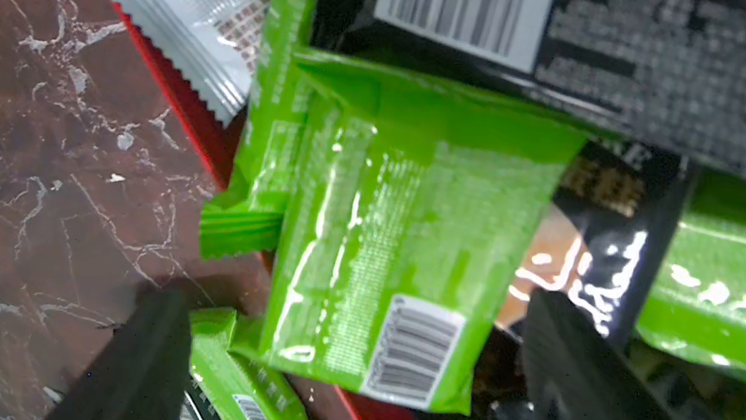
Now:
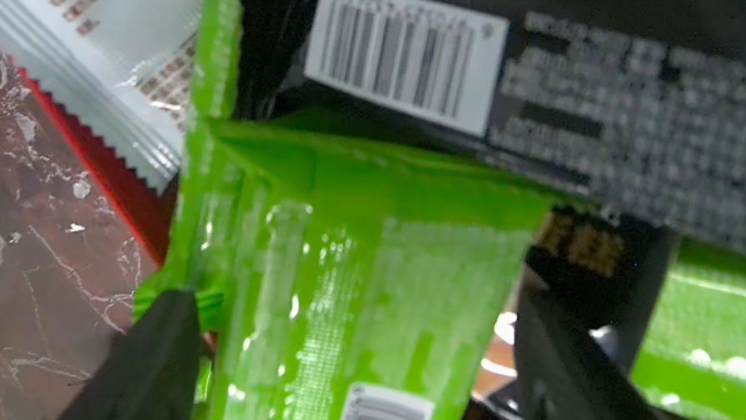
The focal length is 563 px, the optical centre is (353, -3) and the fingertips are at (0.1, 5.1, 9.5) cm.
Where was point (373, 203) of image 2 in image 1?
[428, 129]
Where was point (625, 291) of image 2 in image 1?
[644, 227]
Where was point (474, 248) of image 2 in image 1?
[514, 175]
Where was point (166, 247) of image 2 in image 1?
[230, 172]
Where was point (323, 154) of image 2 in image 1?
[387, 84]
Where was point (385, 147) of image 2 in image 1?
[443, 80]
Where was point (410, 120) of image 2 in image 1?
[466, 57]
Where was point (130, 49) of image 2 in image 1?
out of view
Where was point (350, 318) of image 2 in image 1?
[400, 232]
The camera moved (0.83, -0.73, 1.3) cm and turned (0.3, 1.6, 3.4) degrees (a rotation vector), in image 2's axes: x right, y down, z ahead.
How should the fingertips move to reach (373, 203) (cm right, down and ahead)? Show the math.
Same point in image 1: (428, 129)
Lens distortion: small
Corrected for the turn = (428, 129) rotated by (-0.3, -1.6, -3.4) degrees = (420, 127)
Shift in y = 127 − 203 = -76 px
Pixels from centre = 127 − (-3) = 130 px
Depth = (focal length × move down − pixels from centre × move ahead) ÷ shift = (563 × (-0.73) − 130 × 1.3) ÷ (-76) = (-410.99 − 169) ÷ (-76) = -579.99 ÷ (-76) = 7.6 cm
Right of the camera ≈ 0.3 cm
Down from the camera ≈ 2.6 cm
From the fingertips = (right, down, depth) − fingertips = (0.3, 2.6, 7.6) − (0.1, 5.1, 9.5) = (0.2, -2.5, -1.9) cm
Between the fingers? no
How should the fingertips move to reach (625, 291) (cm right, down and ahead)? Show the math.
Same point in image 1: (644, 227)
Lens distortion: small
Corrected for the turn = (644, 227) rotated by (-0.3, -1.6, -3.4) degrees = (638, 210)
Shift in y = 210 − 291 = -81 px
Pixels from centre = 210 − (-3) = 213 px
Depth = (focal length × move down − pixels from centre × move ahead) ÷ shift = (563 × (-0.73) − 213 × 1.3) ÷ (-81) = (-410.99 − 276.9) ÷ (-81) = -687.89 ÷ (-81) = 8.5 cm
Right of the camera ≈ 4.1 cm
Down from the camera ≈ 4.1 cm
From the fingertips = (right, down, depth) − fingertips = (4.1, 4.1, 8.5) − (0.1, 5.1, 9.5) = (4.0, -1.0, -1.0) cm
Between the fingers? maybe
